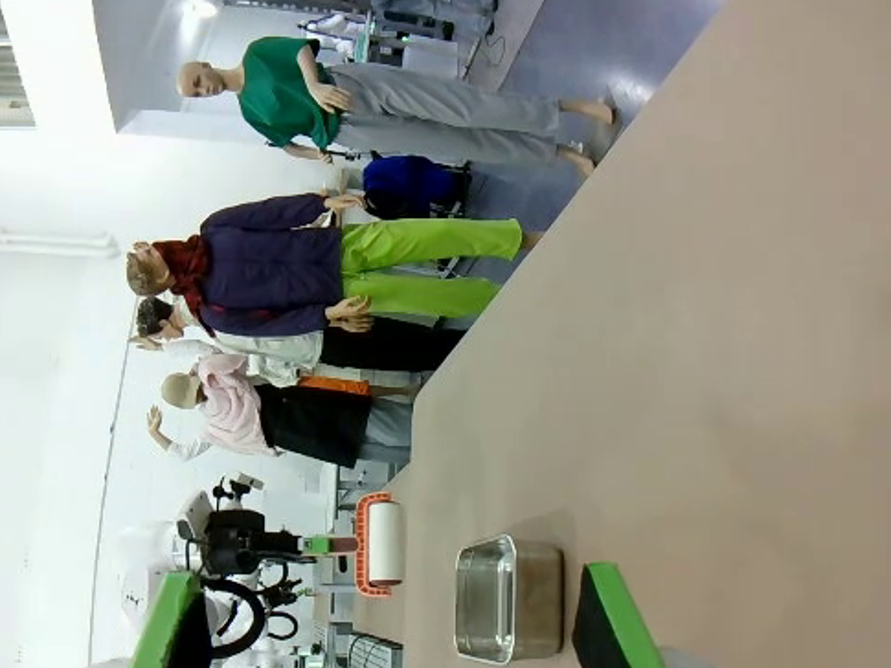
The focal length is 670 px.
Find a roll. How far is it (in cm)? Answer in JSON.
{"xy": [386, 516], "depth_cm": 83.3}
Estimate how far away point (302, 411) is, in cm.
321.2
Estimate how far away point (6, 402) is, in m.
4.40
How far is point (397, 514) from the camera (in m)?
0.84
